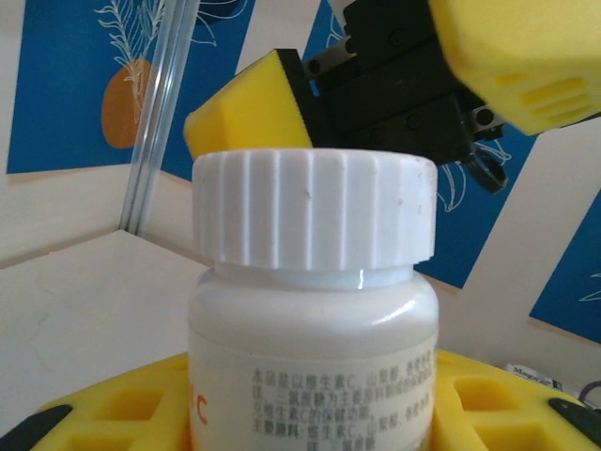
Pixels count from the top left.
The pill bottle at x=315, y=320 sits 4.8cm from the camera.
Between the spot at x=41, y=372 and the spot at x=527, y=144, the one that lies farther from the camera is the spot at x=527, y=144.
The z-distance from the camera to the spot at x=119, y=393 is 6.6cm.
The range from the camera to the spot at x=298, y=41 is 64.4cm.
